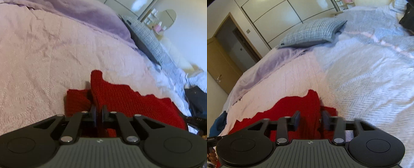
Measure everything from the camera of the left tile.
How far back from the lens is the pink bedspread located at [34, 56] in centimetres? 19.5
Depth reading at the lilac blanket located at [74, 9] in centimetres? 39.8
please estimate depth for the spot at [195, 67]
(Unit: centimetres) 114.1
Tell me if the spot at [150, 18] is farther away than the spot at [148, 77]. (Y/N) Y
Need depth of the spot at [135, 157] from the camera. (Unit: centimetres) 4.7
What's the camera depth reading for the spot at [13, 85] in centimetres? 12.9
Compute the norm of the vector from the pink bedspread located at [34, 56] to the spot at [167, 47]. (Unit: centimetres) 156.6
